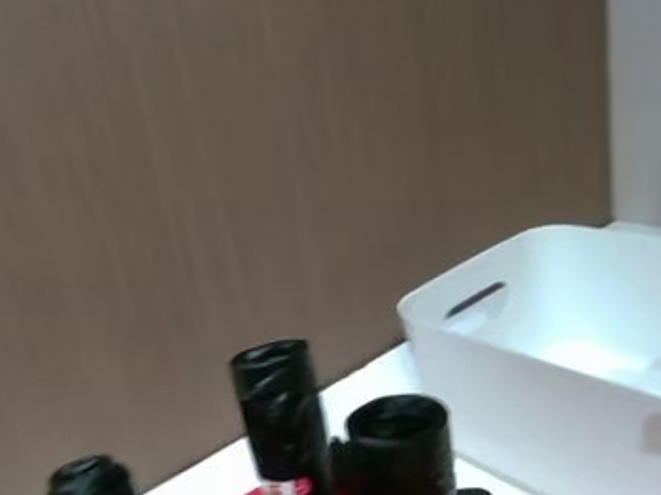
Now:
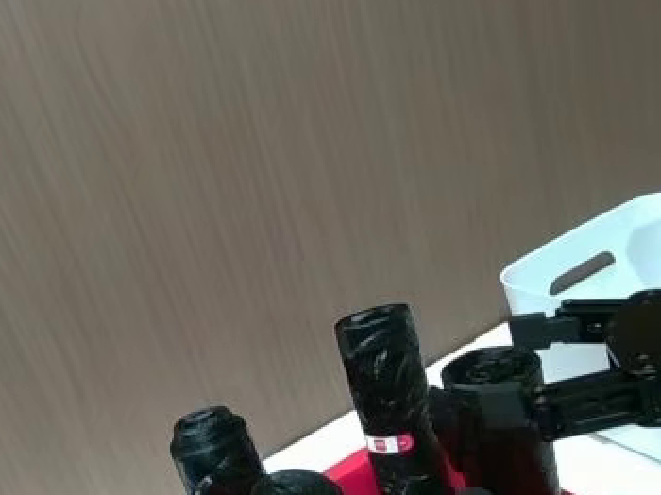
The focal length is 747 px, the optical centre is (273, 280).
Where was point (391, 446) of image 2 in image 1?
[288, 491]
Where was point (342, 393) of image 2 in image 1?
[231, 422]
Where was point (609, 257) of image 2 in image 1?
[500, 286]
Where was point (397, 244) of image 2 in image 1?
[292, 267]
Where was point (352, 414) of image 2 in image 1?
[240, 443]
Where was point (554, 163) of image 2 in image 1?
[448, 189]
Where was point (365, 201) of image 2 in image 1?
[261, 221]
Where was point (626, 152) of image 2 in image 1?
[515, 180]
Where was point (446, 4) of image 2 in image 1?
[350, 23]
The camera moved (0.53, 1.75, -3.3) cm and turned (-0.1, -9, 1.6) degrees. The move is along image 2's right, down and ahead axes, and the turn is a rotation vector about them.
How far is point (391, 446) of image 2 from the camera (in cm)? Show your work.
Same point in image 1: (288, 491)
Lens distortion: small
Corrected for the turn = (288, 491) rotated by (0.1, 9, -1.6) degrees = (413, 491)
Disparity in y = 491 - 446 = 45 px
Pixels from centre = 491 - 280 = 211 px
Depth = (focal length × move down - pixels from centre × move ahead) / disparity = (747 × 1.75 - 211 × (-3.3)) / 45 = (1307.25 - (-696.3)) / 45 = 2003.55 / 45 = 44.5 cm
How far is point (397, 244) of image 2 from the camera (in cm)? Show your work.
Same point in image 1: (292, 267)
Lens distortion: small
Corrected for the turn = (292, 267) rotated by (0.1, 9, -1.6) degrees = (410, 263)
Disparity in y = 263 - 244 = 19 px
Pixels from centre = 263 - 280 = -17 px
Depth = (focal length × move down - pixels from centre × move ahead) / disparity = (747 × 1.75 - (-17) × (-3.3)) / 19 = (1307.25 - 56.1) / 19 = 1251.15 / 19 = 65.9 cm
